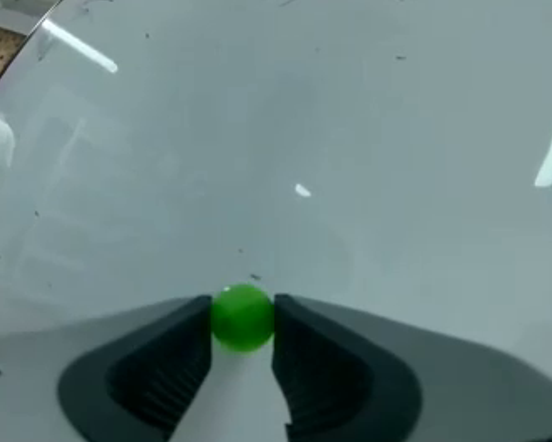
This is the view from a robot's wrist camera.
depth separation the surface at (392,280) to the surface at (71,273) = 2.5 centimetres.
the surface at (251,400) depth from viewpoint = 12.3 centimetres.
the surface at (102,4) depth (from camera) = 24.8 centimetres.
line length the surface at (392,280) to the surface at (250,385) = 8.9 centimetres.
estimated depth of the surface at (72,144) = 17.9 centimetres.
the surface at (250,385) depth (from camera) = 12.5 centimetres.
